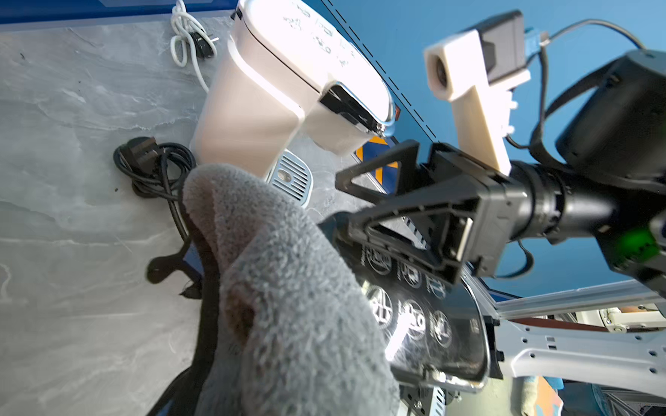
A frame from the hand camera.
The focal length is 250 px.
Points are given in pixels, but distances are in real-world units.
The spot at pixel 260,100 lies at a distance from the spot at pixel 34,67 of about 301 mm.
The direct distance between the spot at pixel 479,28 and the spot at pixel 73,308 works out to 410 mm.
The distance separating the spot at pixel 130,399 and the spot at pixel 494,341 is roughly 466 mm.
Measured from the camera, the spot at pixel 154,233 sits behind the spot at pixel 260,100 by 42 mm.
